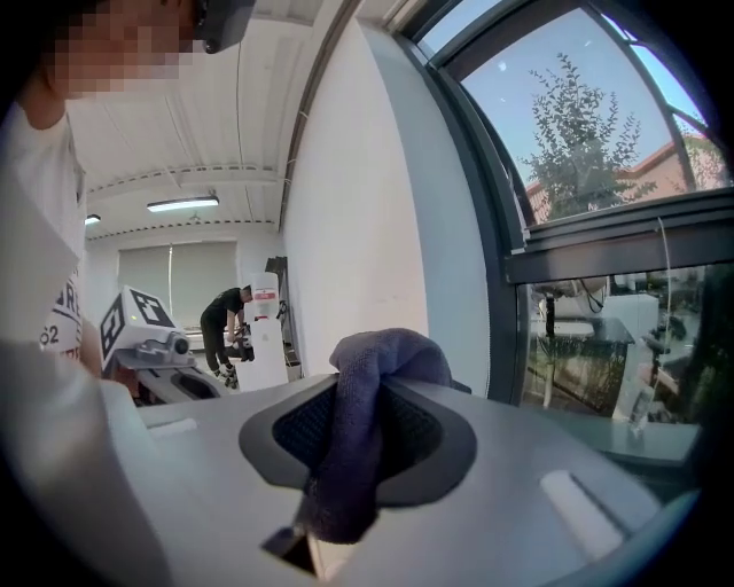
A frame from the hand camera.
Query: Give me the difference in range between point 523,252 and point 401,347, the first being farther. Answer in mm. Answer in a sentence.
Result: Seen from the camera, point 523,252 lies further off than point 401,347 by about 219 mm.
Query: Could you estimate how far point 368,320 is from the camera, in mm? Tell me briefly.
Result: The depth of point 368,320 is 435 mm.
Query: Please tell me whether point 414,392 or point 212,312 is farther from the camera. Answer in a sentence.
Result: In terms of distance to the camera, between point 414,392 and point 212,312 the larger belongs to point 212,312.
Query: How far are point 280,359 and point 523,252 from each other, in mm? Answer in a sentence.
Result: The real-world distance between point 280,359 and point 523,252 is approximately 1841 mm.
Query: what is distance of point 219,205 to the camera
Answer in mm. Tell me briefly.
Result: Point 219,205 lies at roughly 2606 mm from the camera.
Query: Could you work out the distance between point 219,205 and point 212,312, in mm? Answer in a sentence.
Result: Taking depth into account, point 219,205 and point 212,312 are 2230 mm apart.
Query: what depth is point 280,359 at
Answer in mm. Tell me briefly.
Result: The distance between the lens and point 280,359 is 1518 mm.
